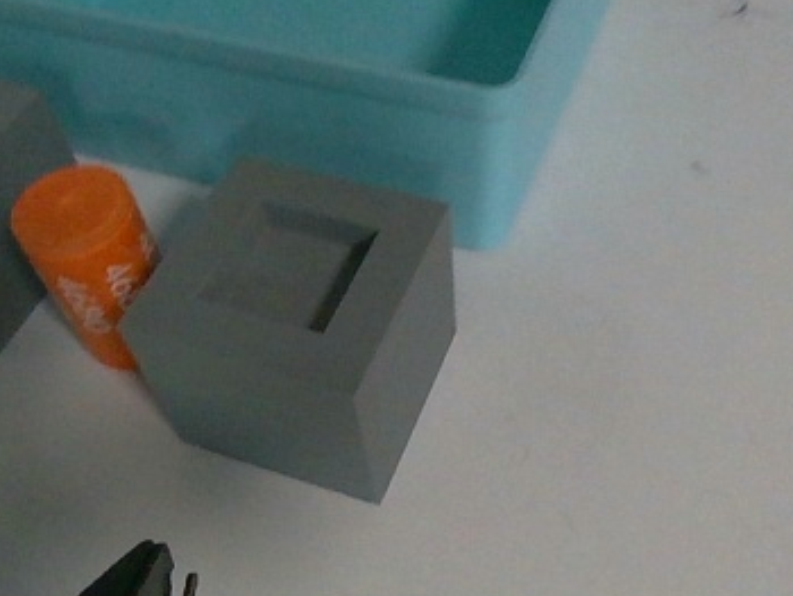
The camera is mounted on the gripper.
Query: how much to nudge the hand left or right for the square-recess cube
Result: Something like 2.0 inches left.
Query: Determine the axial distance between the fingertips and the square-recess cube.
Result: 6.8 inches or so.
